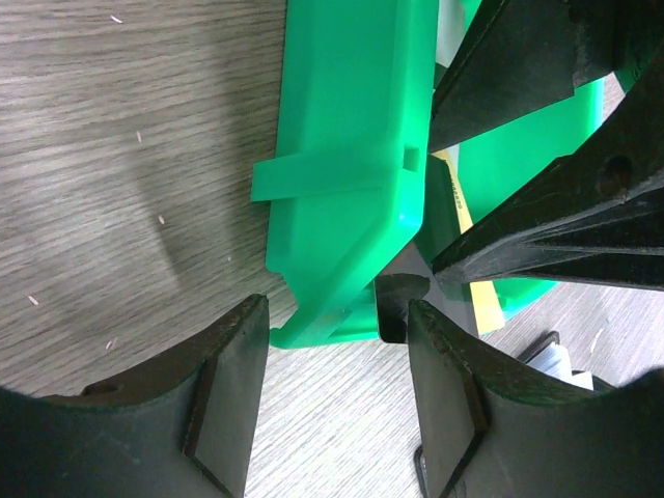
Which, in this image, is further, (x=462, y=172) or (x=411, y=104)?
(x=462, y=172)

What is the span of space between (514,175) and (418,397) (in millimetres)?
121

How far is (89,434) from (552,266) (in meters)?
0.141

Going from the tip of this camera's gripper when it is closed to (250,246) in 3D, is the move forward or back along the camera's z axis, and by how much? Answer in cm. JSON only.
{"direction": "forward", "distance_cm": 2.2}

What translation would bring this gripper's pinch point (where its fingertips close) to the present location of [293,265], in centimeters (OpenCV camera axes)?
(-1.5, -1.3, 0.2)

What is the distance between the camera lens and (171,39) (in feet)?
0.495

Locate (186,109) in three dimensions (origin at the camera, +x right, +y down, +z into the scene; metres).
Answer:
(-0.050, -0.048, 0.155)

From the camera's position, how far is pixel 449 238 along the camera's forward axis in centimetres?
18.3

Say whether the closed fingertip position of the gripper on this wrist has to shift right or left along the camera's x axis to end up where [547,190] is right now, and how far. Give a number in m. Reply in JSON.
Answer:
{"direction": "right", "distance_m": 0.053}

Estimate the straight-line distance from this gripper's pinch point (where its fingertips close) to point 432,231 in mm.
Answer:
55

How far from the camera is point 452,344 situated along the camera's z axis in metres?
0.098

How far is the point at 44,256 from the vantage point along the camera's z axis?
0.130 meters

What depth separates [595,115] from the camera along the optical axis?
17.9 centimetres

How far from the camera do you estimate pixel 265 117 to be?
6.85 inches

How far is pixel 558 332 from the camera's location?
0.333 metres

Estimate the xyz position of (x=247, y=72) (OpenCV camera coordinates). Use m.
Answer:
(-0.031, -0.066, 0.168)

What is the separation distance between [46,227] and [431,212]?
135mm

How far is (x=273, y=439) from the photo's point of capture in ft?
0.586

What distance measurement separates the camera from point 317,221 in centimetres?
13.9

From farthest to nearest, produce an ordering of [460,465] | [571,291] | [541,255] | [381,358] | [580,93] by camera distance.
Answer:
[571,291]
[381,358]
[580,93]
[541,255]
[460,465]

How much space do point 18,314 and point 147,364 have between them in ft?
0.207

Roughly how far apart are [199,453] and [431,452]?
5.8 cm

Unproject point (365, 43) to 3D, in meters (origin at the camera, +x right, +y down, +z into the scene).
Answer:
(0.010, -0.059, 0.128)

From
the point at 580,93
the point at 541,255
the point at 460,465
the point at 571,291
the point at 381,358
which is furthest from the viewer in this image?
the point at 571,291

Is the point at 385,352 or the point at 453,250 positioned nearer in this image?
the point at 453,250

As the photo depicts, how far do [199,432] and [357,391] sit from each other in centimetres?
13.7

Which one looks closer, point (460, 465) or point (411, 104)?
point (460, 465)
